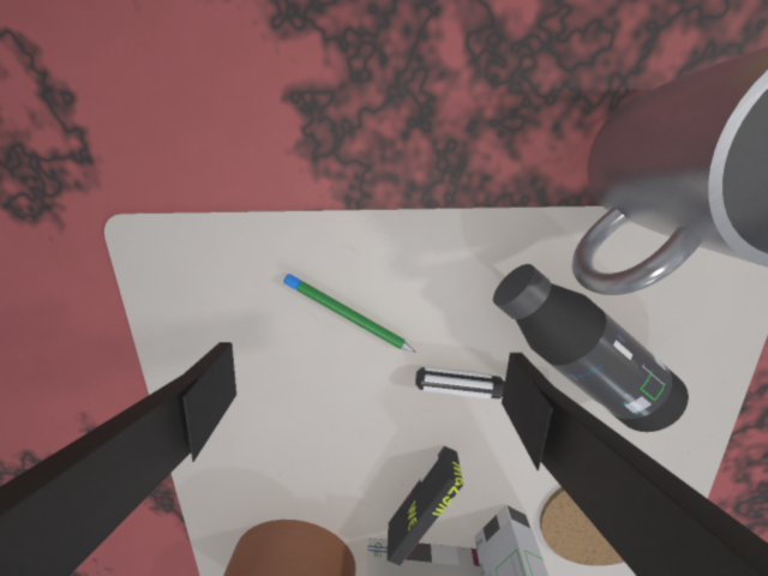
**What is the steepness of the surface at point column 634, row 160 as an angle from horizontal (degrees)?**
88

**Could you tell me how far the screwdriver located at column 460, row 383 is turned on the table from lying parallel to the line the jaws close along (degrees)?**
3

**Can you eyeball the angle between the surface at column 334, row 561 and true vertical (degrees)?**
0

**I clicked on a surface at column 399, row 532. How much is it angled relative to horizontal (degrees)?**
89

